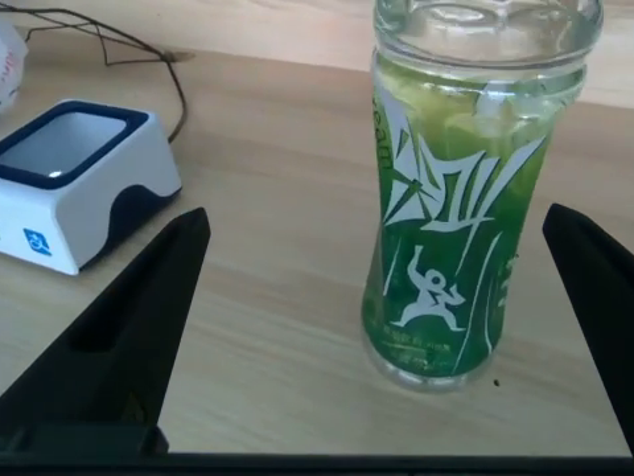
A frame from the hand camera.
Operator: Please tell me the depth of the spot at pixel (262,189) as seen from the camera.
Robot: 353 mm
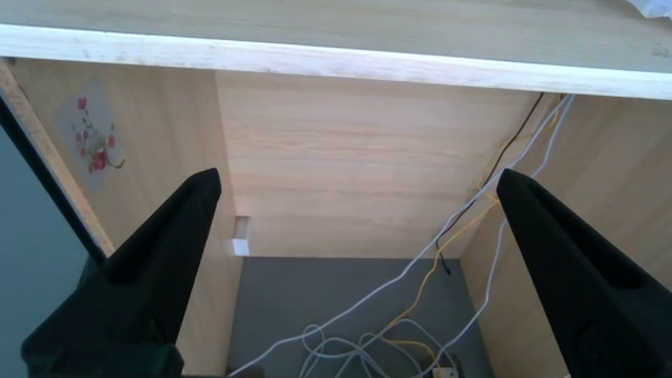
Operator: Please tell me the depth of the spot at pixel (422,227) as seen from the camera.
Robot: 1091 mm
